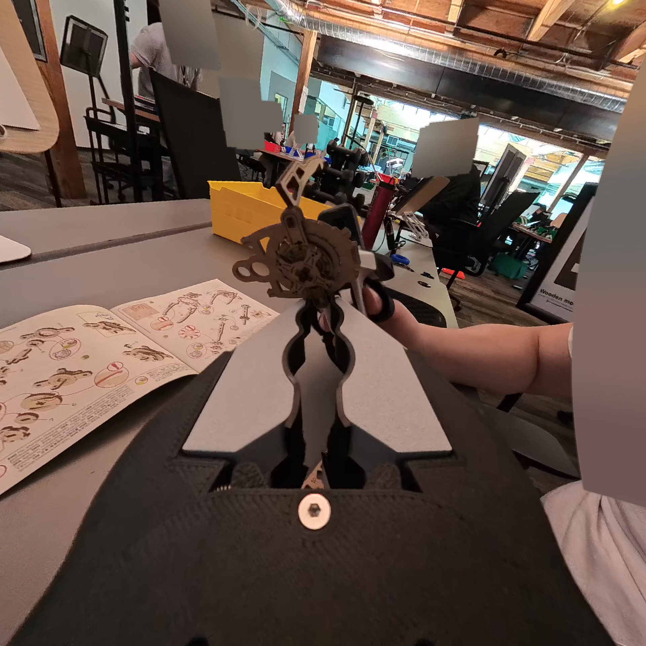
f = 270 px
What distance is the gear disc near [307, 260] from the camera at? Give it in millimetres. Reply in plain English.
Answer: By my estimate, the gear disc near [307, 260] is 123 mm from the camera.
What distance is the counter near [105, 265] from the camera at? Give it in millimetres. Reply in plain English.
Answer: By my estimate, the counter near [105, 265] is 372 mm from the camera.
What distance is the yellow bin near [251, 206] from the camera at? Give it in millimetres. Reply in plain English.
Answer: By my estimate, the yellow bin near [251, 206] is 523 mm from the camera.
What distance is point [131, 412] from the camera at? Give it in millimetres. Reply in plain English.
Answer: By my estimate, point [131, 412] is 211 mm from the camera.
